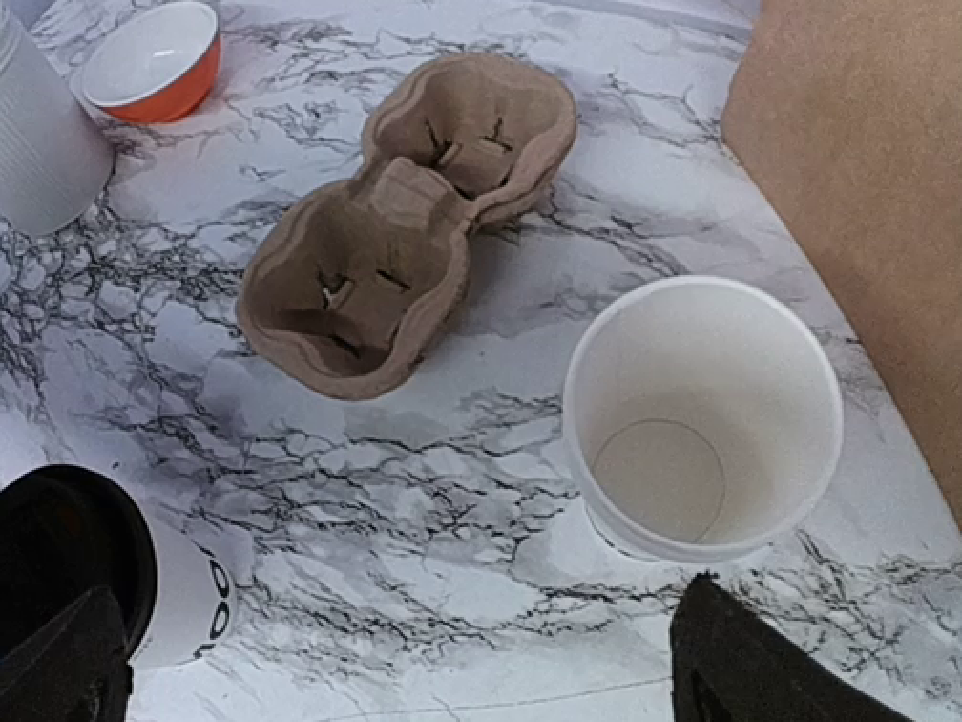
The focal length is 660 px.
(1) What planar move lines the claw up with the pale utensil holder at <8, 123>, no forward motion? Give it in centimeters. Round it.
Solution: left: 25 / up: 3
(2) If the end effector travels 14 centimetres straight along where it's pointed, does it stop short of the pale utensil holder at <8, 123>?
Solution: yes
